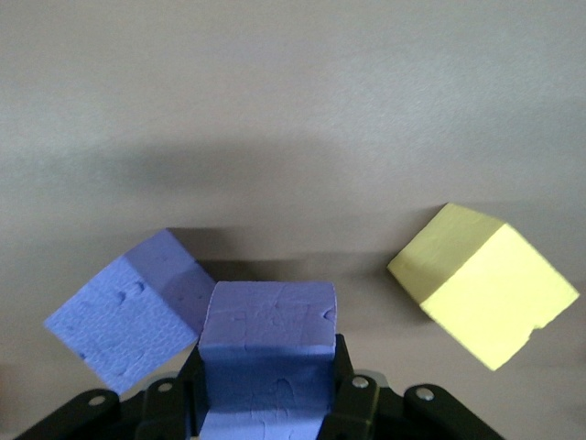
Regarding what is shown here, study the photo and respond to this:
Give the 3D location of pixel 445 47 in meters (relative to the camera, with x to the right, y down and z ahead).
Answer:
(0.090, -0.104, 0.210)

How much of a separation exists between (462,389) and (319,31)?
0.27 metres

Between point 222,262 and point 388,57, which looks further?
point 222,262

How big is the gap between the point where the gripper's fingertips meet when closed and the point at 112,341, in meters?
0.09

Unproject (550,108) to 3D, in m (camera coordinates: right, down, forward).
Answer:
(0.158, -0.070, 0.217)

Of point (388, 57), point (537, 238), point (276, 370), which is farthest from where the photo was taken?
point (537, 238)

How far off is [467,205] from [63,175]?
266mm

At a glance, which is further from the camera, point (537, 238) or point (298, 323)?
point (537, 238)

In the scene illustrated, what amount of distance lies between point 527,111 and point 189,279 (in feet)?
0.77

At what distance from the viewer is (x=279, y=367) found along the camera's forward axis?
133mm

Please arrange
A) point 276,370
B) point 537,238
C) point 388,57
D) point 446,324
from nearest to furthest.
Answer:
point 276,370 → point 446,324 → point 388,57 → point 537,238

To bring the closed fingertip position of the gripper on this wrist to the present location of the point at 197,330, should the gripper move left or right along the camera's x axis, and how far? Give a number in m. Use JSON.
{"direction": "left", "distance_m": 0.042}

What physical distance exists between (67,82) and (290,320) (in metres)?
0.20

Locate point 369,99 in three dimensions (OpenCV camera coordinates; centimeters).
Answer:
(4.6, -7.5, 21.8)

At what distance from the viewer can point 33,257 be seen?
0.24 meters

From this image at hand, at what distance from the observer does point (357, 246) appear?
23.8 cm

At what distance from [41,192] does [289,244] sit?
16.9 cm

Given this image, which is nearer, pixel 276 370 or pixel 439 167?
pixel 276 370

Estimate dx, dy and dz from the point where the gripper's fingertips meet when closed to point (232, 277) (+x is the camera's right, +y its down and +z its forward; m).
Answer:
(-0.033, -0.021, 0.081)

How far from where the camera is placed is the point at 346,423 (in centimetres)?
8.8

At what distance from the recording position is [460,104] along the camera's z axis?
0.22 metres

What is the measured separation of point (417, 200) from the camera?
0.23 m

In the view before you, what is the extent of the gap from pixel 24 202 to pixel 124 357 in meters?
0.13

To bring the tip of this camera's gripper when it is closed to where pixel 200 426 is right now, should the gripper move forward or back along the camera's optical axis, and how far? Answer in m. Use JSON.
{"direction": "back", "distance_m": 0.039}

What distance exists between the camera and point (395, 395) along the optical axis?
0.375ft

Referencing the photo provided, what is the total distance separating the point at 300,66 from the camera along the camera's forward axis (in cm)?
21.4

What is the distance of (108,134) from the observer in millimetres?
225
